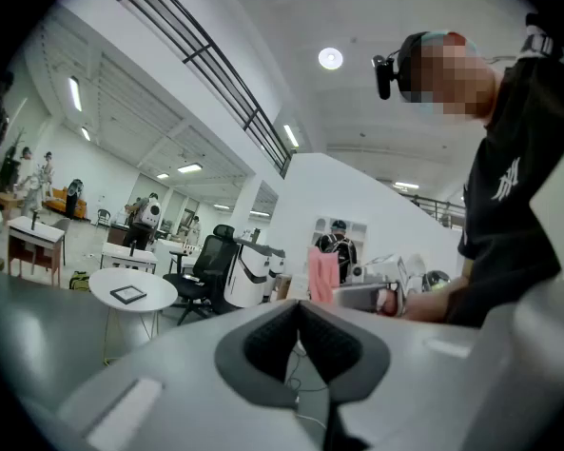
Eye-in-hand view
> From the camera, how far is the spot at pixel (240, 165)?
263.5 cm.
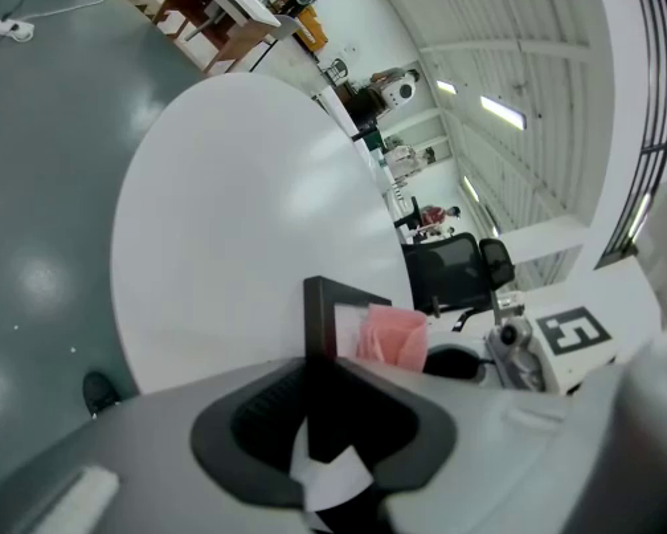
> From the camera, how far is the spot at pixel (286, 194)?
14.3 cm.
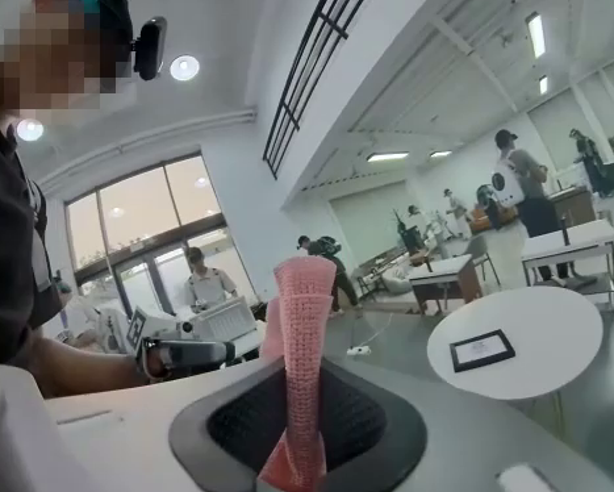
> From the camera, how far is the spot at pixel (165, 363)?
20.0 cm.
